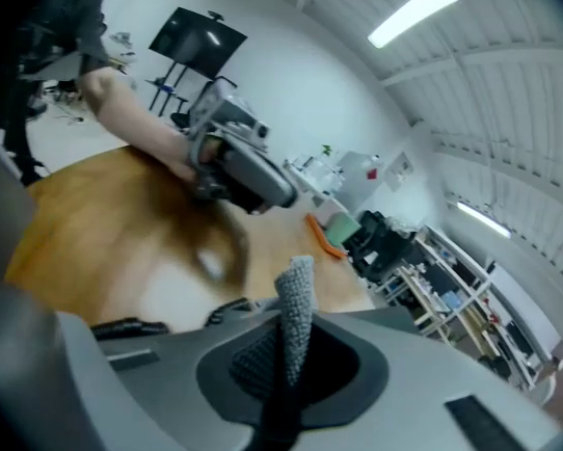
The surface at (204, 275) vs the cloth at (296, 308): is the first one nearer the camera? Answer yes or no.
no
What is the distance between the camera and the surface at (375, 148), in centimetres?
It's 210.0 cm away.
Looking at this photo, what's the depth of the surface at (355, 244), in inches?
It's about 77.6 in away.
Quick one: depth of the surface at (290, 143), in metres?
Close to 2.129 m.
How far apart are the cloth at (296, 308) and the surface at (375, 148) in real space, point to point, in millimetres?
Close to 2811 mm.
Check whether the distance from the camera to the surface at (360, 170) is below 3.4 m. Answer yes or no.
yes
